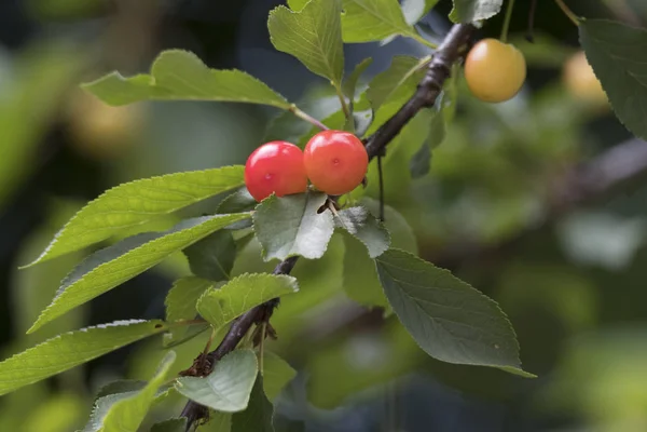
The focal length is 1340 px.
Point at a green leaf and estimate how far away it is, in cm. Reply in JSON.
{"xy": [139, 206], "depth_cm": 39.9}
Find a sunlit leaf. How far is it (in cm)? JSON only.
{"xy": [127, 262], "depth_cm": 36.6}
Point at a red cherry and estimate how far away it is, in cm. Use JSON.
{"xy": [335, 161], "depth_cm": 37.4}
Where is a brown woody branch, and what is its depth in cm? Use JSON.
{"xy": [372, 150], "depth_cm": 40.9}
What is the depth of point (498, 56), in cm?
42.2
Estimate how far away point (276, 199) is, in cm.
37.3
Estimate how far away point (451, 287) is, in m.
0.376
